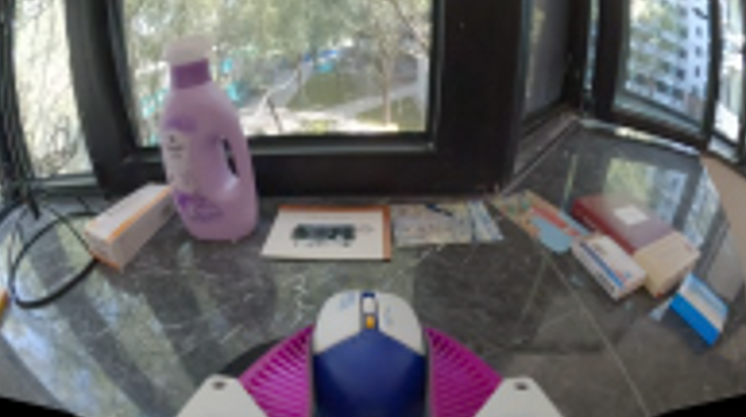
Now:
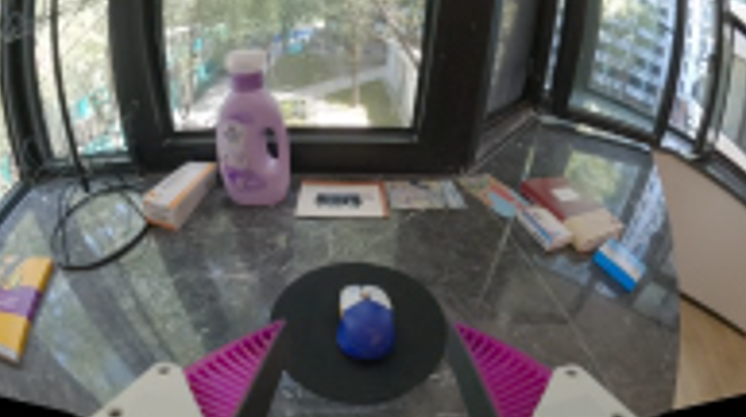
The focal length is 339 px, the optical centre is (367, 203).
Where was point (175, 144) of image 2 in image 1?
[138, 163]
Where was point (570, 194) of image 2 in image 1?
[636, 216]
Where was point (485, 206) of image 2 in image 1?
[529, 237]
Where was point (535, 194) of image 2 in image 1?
[593, 218]
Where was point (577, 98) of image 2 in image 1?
[619, 99]
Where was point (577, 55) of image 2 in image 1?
[618, 48]
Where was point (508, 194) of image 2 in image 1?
[558, 219]
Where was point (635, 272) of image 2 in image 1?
[717, 317]
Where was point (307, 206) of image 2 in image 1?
[280, 242]
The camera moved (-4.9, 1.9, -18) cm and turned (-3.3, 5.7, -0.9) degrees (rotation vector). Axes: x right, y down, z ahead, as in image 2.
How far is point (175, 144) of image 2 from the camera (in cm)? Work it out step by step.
In image 1: (138, 163)
Lens distortion: too large to triangulate
Depth by eye ≈ 62.1 cm
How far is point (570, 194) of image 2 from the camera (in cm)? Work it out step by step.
In image 1: (636, 216)
Lens distortion: too large to triangulate
Depth by eye ≈ 63.2 cm
